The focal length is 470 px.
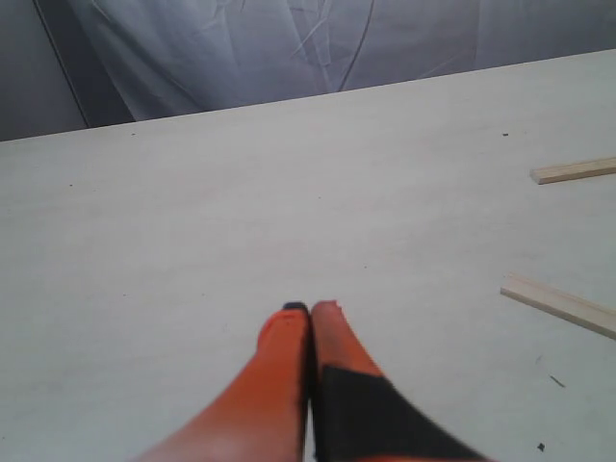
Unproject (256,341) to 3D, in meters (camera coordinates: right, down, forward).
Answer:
(-0.035, 0.092, 0.332)

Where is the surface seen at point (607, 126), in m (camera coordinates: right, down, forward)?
(0.323, -0.089, 0.512)

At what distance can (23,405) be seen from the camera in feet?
1.026

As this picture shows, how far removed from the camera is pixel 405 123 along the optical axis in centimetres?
57.6

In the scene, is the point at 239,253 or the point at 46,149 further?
the point at 46,149

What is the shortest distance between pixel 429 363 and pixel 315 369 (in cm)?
22.5

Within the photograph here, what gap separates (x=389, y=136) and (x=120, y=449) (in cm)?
41.2

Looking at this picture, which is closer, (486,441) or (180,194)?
(486,441)

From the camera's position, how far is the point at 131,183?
536mm

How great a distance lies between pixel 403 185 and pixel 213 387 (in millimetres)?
264

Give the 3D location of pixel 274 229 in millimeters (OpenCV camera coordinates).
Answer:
(-29, 18, 434)

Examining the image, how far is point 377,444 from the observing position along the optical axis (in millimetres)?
63

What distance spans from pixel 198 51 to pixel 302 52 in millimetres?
180

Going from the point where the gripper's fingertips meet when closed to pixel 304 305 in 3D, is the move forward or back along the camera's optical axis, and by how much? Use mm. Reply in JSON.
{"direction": "forward", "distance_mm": 209}

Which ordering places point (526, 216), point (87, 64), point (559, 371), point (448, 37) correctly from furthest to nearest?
1. point (87, 64)
2. point (448, 37)
3. point (526, 216)
4. point (559, 371)

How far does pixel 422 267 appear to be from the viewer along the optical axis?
371 mm

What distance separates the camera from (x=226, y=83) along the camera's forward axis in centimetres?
84.3

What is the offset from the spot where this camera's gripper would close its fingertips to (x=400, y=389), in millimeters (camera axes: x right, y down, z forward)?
(56, 77, 168)

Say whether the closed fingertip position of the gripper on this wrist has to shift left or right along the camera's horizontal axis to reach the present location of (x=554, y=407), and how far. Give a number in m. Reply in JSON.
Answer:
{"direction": "right", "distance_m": 0.137}

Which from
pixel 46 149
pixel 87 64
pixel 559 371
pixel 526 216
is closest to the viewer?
pixel 559 371

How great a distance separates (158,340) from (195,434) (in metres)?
0.302

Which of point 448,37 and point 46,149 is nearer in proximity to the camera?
point 46,149

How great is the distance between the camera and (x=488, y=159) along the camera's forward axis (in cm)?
48.7

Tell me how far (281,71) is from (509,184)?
483mm

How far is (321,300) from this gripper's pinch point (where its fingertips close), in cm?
23.8

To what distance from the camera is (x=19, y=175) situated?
58.4cm

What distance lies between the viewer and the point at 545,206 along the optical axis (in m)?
0.413
